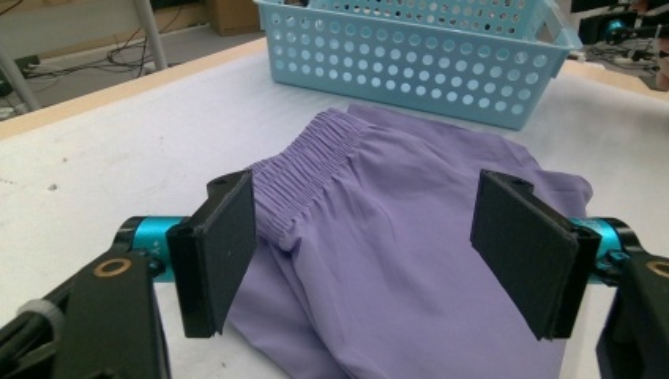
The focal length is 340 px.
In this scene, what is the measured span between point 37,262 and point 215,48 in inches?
87.84

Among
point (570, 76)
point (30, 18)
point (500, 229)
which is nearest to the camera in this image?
point (500, 229)

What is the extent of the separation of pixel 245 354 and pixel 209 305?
104 mm

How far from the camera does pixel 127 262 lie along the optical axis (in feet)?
0.222

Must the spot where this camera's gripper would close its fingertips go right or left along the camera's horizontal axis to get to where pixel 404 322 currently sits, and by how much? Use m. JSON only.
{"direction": "right", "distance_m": 0.026}

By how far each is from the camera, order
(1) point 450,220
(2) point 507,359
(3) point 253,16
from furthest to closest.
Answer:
(3) point 253,16
(1) point 450,220
(2) point 507,359

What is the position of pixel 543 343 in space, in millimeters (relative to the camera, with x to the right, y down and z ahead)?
(107, 79, 174)

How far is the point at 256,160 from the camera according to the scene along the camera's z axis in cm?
27.7

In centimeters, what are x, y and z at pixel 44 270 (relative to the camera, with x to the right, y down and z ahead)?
(-16.3, 4.6, 19.1)

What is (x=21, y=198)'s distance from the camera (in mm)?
232

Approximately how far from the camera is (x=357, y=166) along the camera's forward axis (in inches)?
9.23

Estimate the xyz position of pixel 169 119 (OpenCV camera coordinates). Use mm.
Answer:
(-153, -65, 316)

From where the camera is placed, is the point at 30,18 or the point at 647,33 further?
the point at 30,18

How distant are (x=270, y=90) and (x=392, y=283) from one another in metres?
0.261

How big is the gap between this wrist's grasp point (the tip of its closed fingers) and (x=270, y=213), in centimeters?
8.8

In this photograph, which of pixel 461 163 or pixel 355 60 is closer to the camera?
pixel 461 163

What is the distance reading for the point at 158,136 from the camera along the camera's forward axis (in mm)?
295

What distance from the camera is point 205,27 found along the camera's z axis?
2408 mm

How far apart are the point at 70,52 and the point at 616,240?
2.554m

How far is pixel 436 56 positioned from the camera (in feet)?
1.002

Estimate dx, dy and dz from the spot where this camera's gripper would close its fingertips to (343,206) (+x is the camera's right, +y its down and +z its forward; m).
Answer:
(-0.005, 0.008, 0.104)

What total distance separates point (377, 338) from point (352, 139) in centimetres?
13.4

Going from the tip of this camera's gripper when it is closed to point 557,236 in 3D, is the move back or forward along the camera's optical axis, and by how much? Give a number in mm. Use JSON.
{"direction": "back", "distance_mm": 38}

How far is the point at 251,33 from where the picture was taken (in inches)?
92.92

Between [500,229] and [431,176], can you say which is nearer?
[500,229]

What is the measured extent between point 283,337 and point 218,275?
10.0cm

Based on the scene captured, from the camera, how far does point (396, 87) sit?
33.5cm
